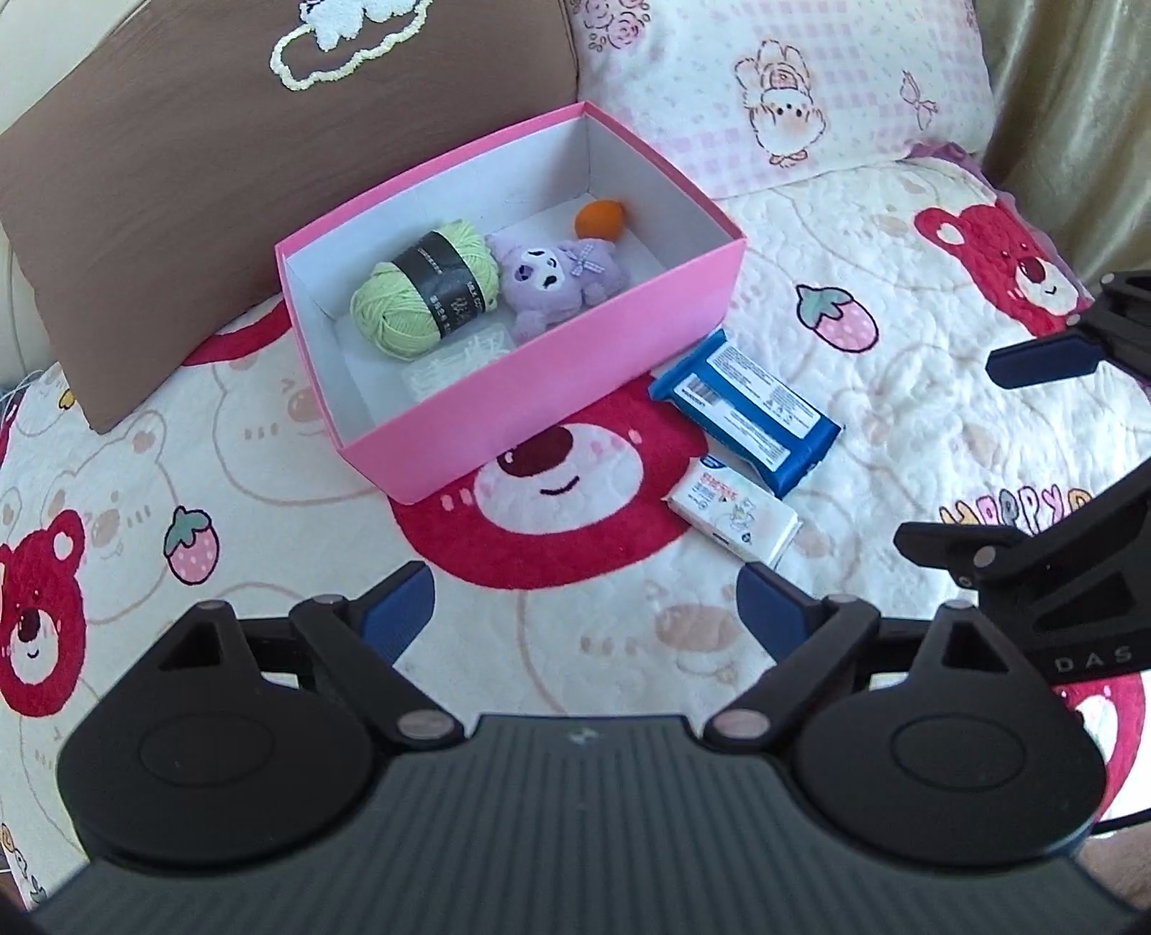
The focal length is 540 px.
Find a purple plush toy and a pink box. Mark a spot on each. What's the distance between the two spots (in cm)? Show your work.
Purple plush toy: pixel (545, 283), depth ≈ 39.4 cm
Pink box: pixel (521, 180), depth ≈ 42.7 cm
Offset in the image plane ≈ 11.1 cm
Depth offset = 42.7 - 39.4 = 3.3 cm
Distance = √(offset in the image plane² + depth offset²) = √(11.1² + 3.3²) = 11.6 cm
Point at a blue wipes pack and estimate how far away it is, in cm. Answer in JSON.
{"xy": [749, 411], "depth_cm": 36.2}
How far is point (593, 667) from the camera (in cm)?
30.8
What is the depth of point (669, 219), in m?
0.390
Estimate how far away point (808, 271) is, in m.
0.432
